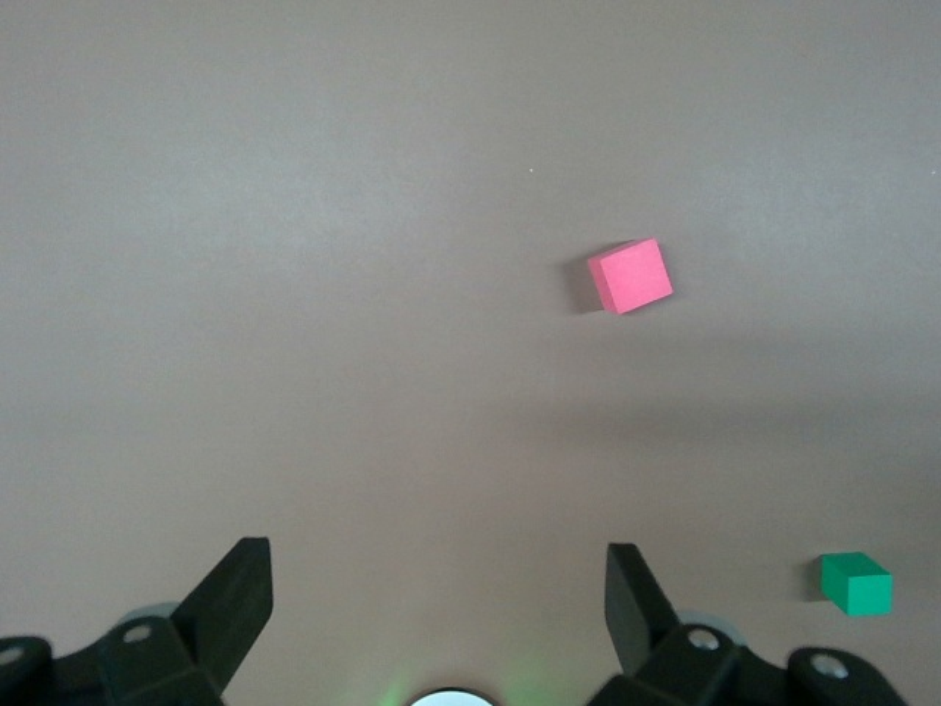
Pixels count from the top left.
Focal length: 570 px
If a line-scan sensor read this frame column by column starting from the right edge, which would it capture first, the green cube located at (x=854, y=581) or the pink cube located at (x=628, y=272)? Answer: the green cube
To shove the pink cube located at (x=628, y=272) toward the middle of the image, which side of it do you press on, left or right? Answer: right
